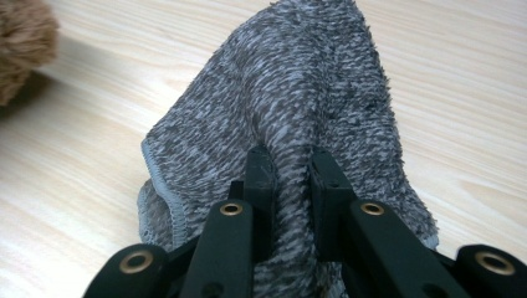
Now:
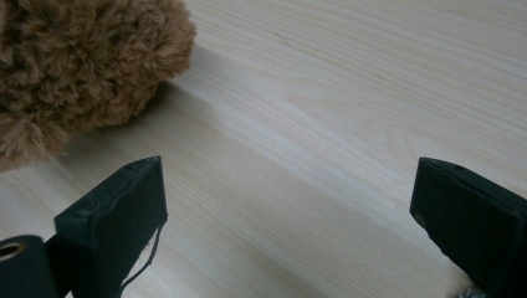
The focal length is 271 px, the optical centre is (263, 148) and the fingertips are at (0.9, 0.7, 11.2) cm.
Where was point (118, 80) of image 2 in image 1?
out of view
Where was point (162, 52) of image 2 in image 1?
[13, 39]
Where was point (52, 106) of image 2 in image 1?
out of view
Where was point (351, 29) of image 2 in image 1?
[227, 21]
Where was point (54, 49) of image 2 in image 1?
out of view
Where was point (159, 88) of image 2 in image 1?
[32, 80]
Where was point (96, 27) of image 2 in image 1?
out of view
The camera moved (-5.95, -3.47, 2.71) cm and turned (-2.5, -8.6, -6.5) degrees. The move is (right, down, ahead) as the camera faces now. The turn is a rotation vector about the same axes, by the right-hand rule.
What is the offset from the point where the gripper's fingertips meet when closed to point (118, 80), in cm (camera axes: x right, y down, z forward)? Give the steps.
In image 1: out of view, so can't triangulate
Depth ≈ 15.1 cm
Right of the camera = (x - centre x) * depth / focal length = (118 - 263) * 15.1 / 271 = -8.1 cm
Down from the camera = (y - centre y) * depth / focal length = (80 - 148) * 15.1 / 271 = -3.8 cm
Offset = (right, down, depth) - fingertips = (-8.1, -3.8, 15.1) - (0.9, 0.7, 11.2) = (-9.0, -4.5, 3.9) cm
Between the fingers? no
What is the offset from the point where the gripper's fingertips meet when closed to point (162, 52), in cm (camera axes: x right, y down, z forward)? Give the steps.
In image 1: (13, 39)
Lens distortion: small
Without the rotation = (13, 39) rotated by (2.5, 8.6, 6.5) degrees = (88, 15)
Parallax in x = 88 - 162 = -74 px
Pixels from centre = 88 - 263 = -175 px
Depth = (focal length * move right - pixels from centre * move ahead) / parallax = (271 * (-5.95) - (-175) * 2.71) / (-74) = (-1612.45 - (-474.25)) / (-74) = -1138.2 / (-74) = 15.4 cm
Right of the camera = (x - centre x) * depth / focal length = (162 - 263) * 15.4 / 271 = -5.7 cm
Down from the camera = (y - centre y) * depth / focal length = (52 - 148) * 15.4 / 271 = -5.5 cm
Offset = (right, down, depth) - fingertips = (-5.7, -5.5, 15.4) - (0.9, 0.7, 11.2) = (-6.6, -6.2, 4.2) cm
Between the fingers? no
